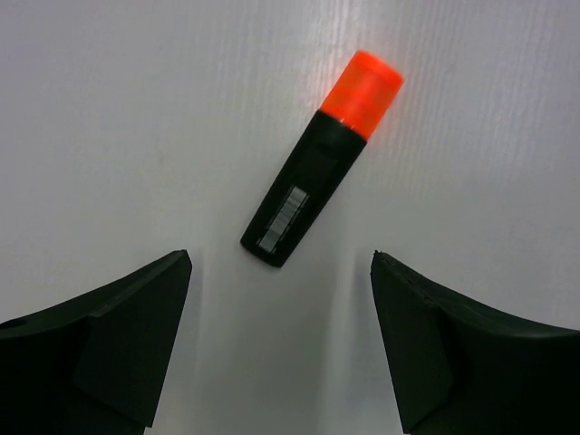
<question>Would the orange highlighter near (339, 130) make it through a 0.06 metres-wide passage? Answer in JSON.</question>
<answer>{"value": true}</answer>
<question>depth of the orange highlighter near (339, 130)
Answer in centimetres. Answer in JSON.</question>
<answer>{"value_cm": 15.6}</answer>
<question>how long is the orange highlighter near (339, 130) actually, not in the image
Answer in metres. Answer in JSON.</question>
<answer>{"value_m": 0.104}</answer>
